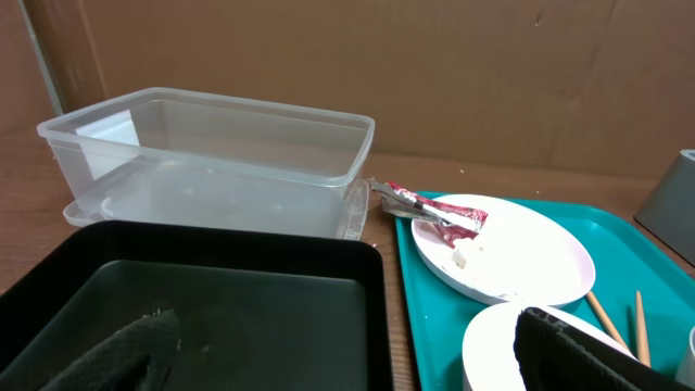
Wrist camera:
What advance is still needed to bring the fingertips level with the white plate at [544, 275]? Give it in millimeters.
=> To be level with the white plate at [544, 275], the gripper must still advance 215 mm.
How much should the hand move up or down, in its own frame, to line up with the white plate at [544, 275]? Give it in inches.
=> In the tool frame, the vertical correction needed to align with the white plate at [544, 275] is 6.2 in down.
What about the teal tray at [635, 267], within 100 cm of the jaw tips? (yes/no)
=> Yes
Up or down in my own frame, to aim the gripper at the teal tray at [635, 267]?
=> For pointing at the teal tray at [635, 267], the required vertical shift in the gripper frame is down.
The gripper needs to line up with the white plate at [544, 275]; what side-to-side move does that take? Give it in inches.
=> The left/right gap between the gripper fingers and the white plate at [544, 275] measures 7.9 in right.
